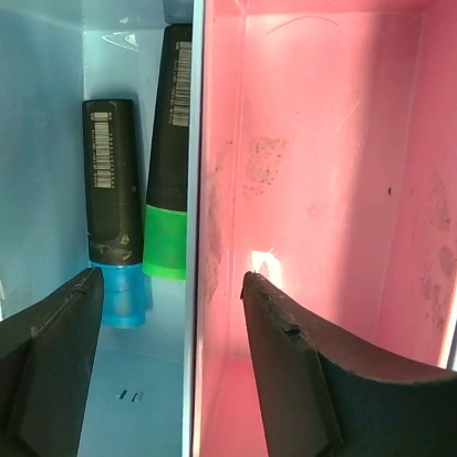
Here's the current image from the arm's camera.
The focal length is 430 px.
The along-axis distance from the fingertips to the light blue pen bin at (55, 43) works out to 8.5 centimetres.
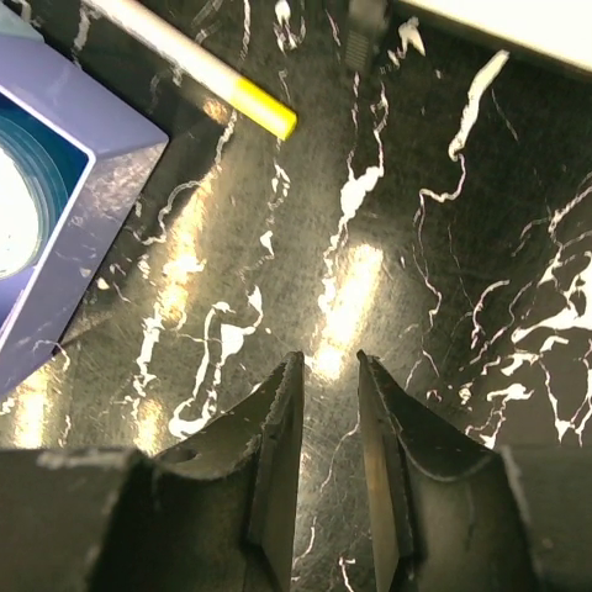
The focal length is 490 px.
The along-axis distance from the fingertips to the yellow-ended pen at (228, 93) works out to 13.3 centimetres.
